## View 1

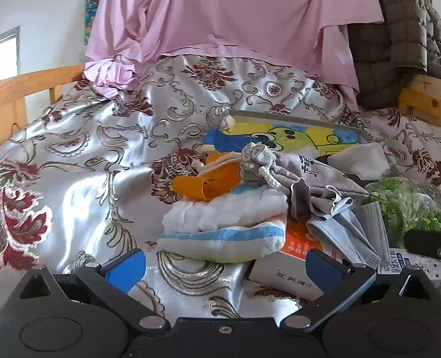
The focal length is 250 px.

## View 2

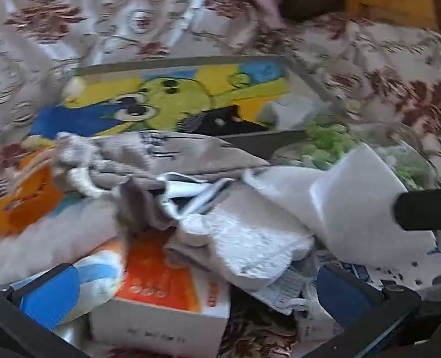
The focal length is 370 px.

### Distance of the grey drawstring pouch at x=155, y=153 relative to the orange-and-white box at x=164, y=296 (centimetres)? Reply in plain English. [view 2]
Straight-line distance, the orange-and-white box at x=164, y=296 to the grey drawstring pouch at x=155, y=153: 10.3 cm.

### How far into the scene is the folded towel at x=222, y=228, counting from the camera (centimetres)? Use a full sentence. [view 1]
The photo places the folded towel at x=222, y=228 at a depth of 21.8 cm.

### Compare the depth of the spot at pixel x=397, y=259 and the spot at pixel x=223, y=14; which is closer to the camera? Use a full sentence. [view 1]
Between the spot at pixel x=397, y=259 and the spot at pixel x=223, y=14, the one closer to the camera is the spot at pixel x=397, y=259.

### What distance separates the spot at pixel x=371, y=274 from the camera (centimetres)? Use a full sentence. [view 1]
The spot at pixel x=371, y=274 is at a depth of 7.7 cm.

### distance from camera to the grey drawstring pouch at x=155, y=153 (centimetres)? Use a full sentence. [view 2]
The grey drawstring pouch at x=155, y=153 appears at a camera distance of 25.3 cm.

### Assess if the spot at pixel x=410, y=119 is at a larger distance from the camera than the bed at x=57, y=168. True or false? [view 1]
true

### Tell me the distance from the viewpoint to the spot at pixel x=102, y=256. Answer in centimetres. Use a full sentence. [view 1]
The spot at pixel x=102, y=256 lies at roughly 21.8 cm from the camera.

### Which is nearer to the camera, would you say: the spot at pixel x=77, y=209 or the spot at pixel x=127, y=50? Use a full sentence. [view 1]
Of the spot at pixel x=77, y=209 and the spot at pixel x=127, y=50, the one in front from the camera's view is the spot at pixel x=77, y=209.

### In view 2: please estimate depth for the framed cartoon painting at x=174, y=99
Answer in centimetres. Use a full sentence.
Relative to the camera, the framed cartoon painting at x=174, y=99 sits at a depth of 52.3 cm.

